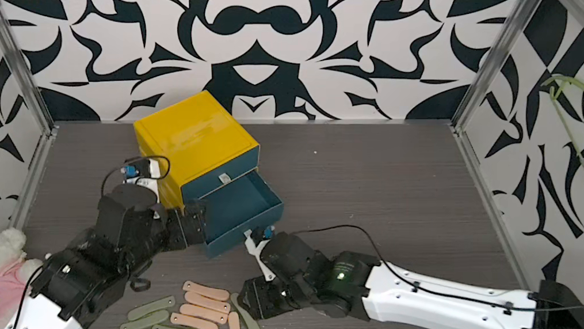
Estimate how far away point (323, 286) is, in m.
0.598
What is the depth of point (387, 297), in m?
0.536
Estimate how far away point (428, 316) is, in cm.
50.5
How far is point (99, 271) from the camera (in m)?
0.512
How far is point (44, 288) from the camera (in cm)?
48.8
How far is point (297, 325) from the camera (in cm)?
88.0
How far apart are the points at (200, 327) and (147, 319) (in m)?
0.108
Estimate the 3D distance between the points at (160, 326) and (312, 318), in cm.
30.8
